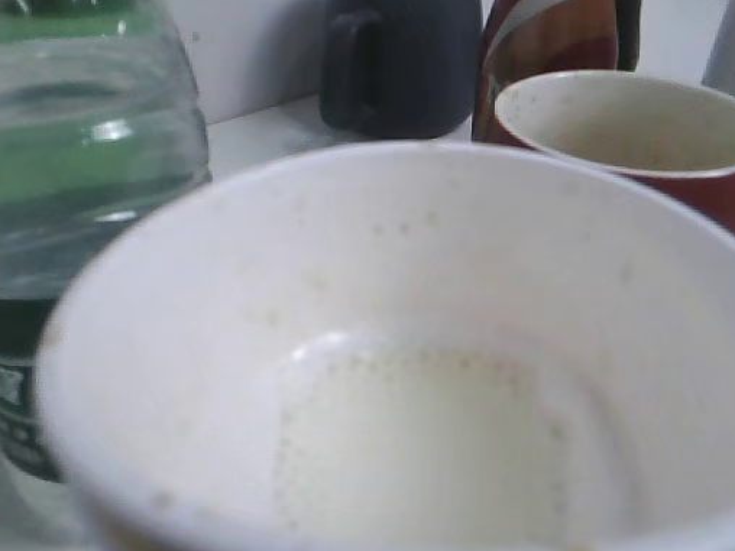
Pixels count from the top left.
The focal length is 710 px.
distance camera the point at column 703, row 195
(Unit: m)
0.166

camera to the point at column 562, row 62 distance pls
(Unit: m)
0.273

Depth ordering question: the point at column 41, row 232 in front of the point at column 486, row 60 relative to the camera?
Yes

Guess how far the point at column 41, row 479 is from the lens. (Unit: m)
0.166

What's the distance between the point at column 41, row 479 and the point at column 562, row 62 in m?
0.224

Can you tell how far the point at column 10, row 511 is from the camera in m?
0.189

Give me the direct distance from the point at column 703, row 195 to the point at column 486, row 60. (Unit: m)
0.144

